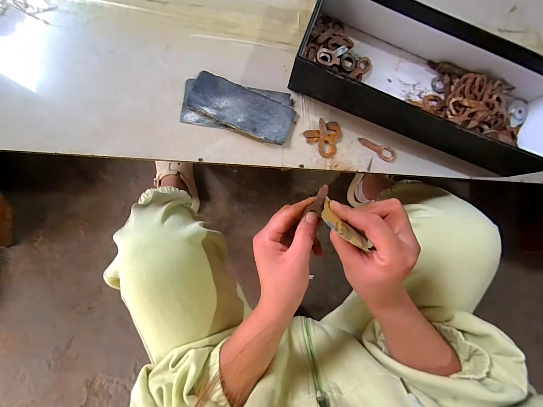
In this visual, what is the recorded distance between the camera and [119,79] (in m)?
0.31

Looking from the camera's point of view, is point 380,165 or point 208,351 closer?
point 208,351

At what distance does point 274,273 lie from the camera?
25.6cm

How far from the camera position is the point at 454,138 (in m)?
0.34

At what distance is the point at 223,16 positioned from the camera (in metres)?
0.33

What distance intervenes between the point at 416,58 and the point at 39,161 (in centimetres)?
91.3

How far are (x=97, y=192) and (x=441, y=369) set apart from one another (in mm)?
859

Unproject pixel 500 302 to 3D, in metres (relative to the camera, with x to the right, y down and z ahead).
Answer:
(0.778, 0.335, 0.826)

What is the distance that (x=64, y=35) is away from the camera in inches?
12.01

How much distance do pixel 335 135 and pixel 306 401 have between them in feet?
1.08

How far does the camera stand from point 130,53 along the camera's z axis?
315 mm

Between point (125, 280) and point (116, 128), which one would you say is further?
point (116, 128)

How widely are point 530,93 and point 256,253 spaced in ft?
1.45

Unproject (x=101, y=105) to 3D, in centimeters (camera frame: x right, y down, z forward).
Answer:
(-21.4, -12.4, 30.7)

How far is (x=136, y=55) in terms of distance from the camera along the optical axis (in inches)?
12.43

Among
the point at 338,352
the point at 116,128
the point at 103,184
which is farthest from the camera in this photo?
the point at 103,184

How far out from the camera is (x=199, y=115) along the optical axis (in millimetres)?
316

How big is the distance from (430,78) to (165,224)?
1.372 ft

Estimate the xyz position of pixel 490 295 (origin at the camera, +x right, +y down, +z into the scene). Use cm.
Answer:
(74.7, 31.3, 83.0)

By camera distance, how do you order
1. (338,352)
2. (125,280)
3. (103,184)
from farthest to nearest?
(103,184) → (338,352) → (125,280)

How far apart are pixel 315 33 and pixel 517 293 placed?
105.4cm

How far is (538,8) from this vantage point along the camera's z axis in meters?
0.37
